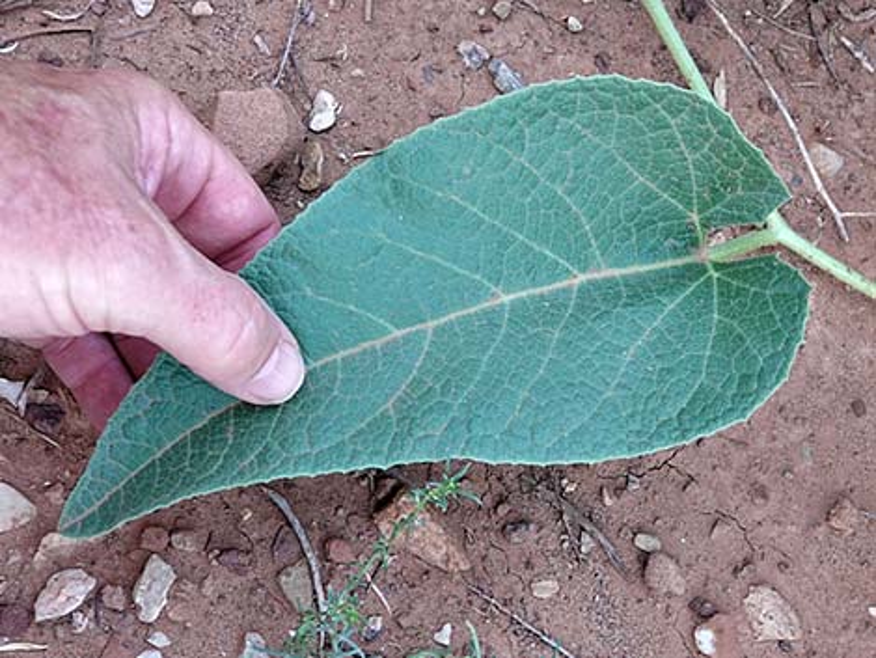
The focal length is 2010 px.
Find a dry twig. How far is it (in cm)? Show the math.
Position in the image: (304, 545)
Endpoints: (269, 487), (325, 610)
Apparent size = √((325 − 269)² + (610 − 487)²) = 135 px
Physical size ≈ 4.2 cm
Distance from the camera = focal length × physical size ÷ apparent size = 2010 × 4.2 ÷ 135 = 62.5 cm
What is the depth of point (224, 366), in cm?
51.8
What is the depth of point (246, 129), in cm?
64.6
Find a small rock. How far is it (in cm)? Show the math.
Position in the image: (424, 537)
Endpoints: (384, 509), (468, 569)
Apparent size = √((468 − 384)² + (569 − 509)²) = 103 px
Physical size ≈ 3.2 cm
Distance from the camera = focal length × physical size ÷ apparent size = 2010 × 3.2 ÷ 103 = 62.4 cm
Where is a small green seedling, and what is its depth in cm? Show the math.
Position in the image: (347, 601)
Endpoints: (304, 657), (466, 466)
Apparent size = √((466 − 304)² + (657 − 466)²) = 250 px
Physical size ≈ 7.3 cm
Distance from the camera = focal length × physical size ÷ apparent size = 2010 × 7.3 ÷ 250 = 58.7 cm
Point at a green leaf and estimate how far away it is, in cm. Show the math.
Position in the image: (492, 306)
Endpoints: (62, 519), (783, 194)
Apparent size = √((783 − 62)² + (519 − 194)²) = 791 px
Physical size ≈ 21.5 cm
Distance from the camera = focal length × physical size ÷ apparent size = 2010 × 21.5 ÷ 791 = 54.6 cm
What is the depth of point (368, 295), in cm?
54.1
